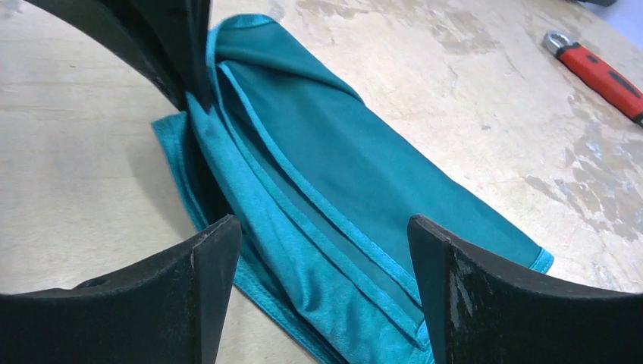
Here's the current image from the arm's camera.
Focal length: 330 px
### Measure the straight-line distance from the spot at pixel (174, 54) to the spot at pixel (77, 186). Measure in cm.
10.3cm

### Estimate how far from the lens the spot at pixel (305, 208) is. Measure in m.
0.197m

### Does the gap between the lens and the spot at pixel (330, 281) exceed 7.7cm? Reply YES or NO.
YES

